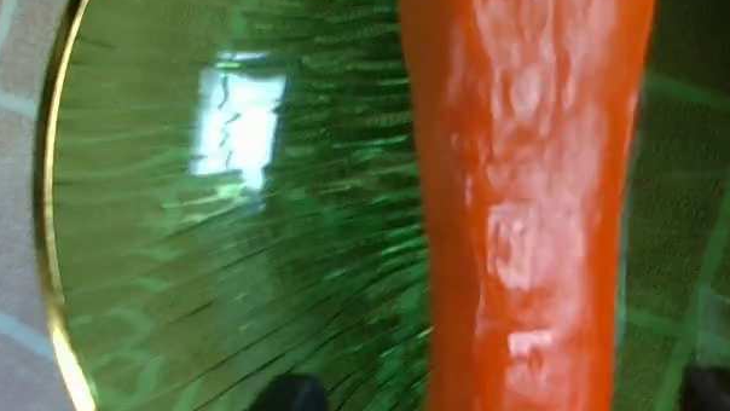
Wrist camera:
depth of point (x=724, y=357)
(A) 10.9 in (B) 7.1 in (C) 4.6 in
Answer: B
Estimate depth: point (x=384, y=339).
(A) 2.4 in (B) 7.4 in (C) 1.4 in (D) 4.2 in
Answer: B
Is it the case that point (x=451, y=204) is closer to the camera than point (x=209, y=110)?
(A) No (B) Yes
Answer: B
